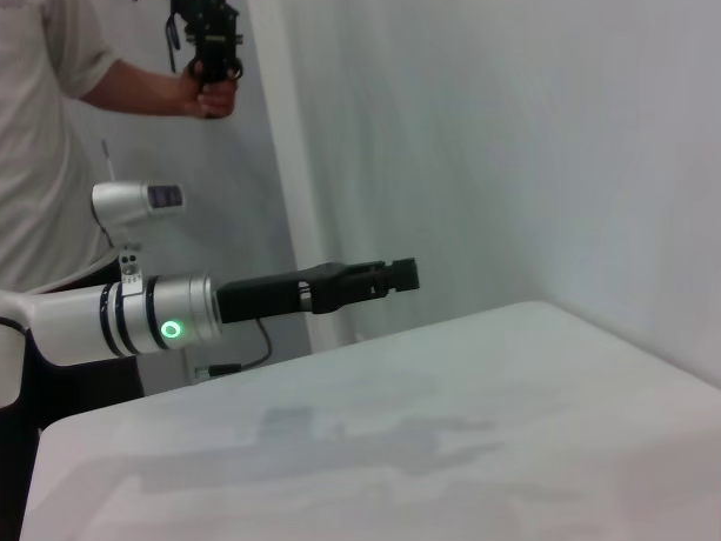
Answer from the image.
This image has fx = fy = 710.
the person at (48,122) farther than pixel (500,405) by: 429 millimeters.
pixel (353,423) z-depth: 663 millimeters.
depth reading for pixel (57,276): 1105 millimeters.
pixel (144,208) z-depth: 498 millimeters.
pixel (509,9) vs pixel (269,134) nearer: Pixel (509,9).
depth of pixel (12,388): 524 millimeters.
